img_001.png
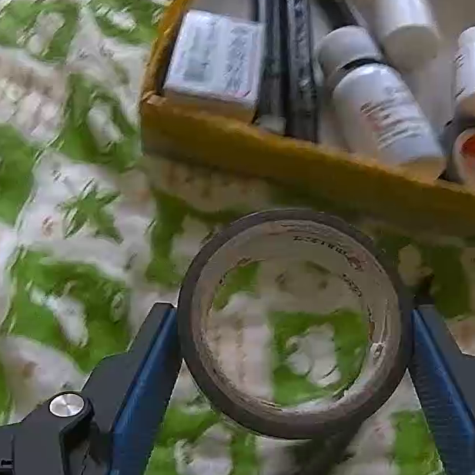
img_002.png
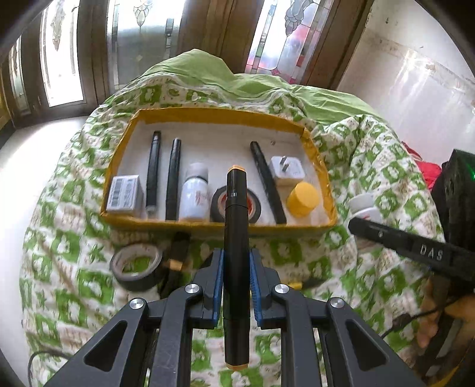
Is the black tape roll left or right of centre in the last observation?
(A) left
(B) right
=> A
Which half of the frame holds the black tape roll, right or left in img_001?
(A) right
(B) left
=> A
